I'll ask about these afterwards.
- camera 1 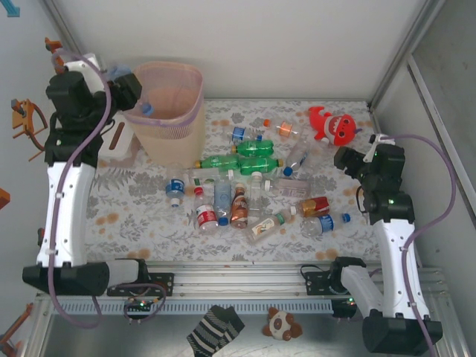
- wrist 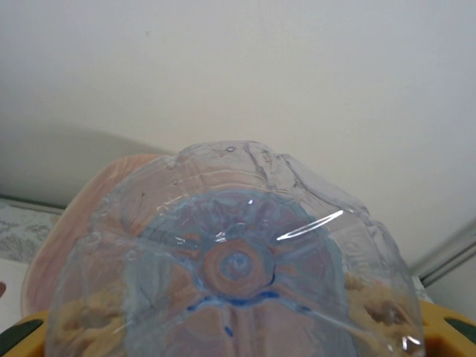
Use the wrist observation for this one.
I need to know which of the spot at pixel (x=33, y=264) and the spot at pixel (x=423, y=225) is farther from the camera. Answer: The spot at pixel (x=423, y=225)
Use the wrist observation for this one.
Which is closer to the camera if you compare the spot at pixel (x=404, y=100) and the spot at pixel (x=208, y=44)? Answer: The spot at pixel (x=208, y=44)
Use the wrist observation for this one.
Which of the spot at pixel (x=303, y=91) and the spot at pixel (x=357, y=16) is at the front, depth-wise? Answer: The spot at pixel (x=357, y=16)
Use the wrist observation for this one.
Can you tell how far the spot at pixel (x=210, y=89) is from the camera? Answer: About 19.7 inches
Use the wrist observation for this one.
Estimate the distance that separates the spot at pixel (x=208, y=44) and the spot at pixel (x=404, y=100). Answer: About 14.9 inches
